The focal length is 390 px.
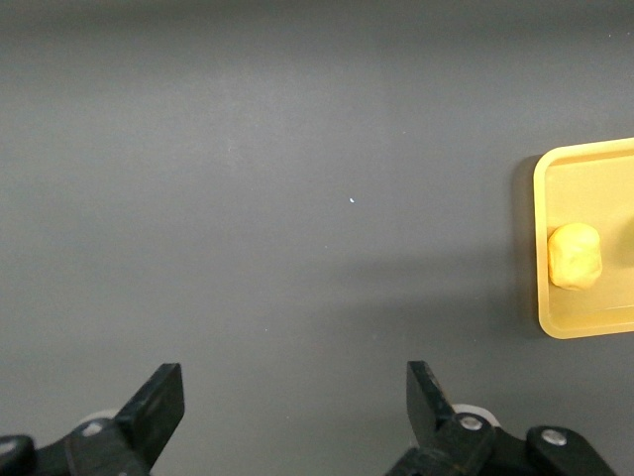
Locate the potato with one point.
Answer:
(575,255)

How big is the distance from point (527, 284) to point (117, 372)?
620 millimetres

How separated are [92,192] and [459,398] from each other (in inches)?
24.06

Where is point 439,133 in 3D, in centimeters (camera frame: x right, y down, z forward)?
(16.0, -14.6, 51.5)

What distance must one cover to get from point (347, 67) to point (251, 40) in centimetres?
13.1

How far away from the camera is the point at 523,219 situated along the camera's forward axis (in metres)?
0.533

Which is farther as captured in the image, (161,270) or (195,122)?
(161,270)

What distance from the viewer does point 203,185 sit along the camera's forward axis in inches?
20.85

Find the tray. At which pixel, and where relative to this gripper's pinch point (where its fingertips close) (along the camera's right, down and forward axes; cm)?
[542,287], offset (31.5, -0.1, 35.9)

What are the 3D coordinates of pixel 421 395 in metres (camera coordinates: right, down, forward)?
(0.034, 0.051, 0.127)

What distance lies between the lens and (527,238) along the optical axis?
538mm

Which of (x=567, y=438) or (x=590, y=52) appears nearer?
(x=567, y=438)

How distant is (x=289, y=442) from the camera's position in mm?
591

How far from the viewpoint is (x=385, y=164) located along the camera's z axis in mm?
523

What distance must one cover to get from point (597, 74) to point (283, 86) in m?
0.414

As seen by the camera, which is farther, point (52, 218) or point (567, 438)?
point (52, 218)

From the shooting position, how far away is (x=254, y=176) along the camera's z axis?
527 millimetres

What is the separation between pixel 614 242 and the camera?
1.752 feet

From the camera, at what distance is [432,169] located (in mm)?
523
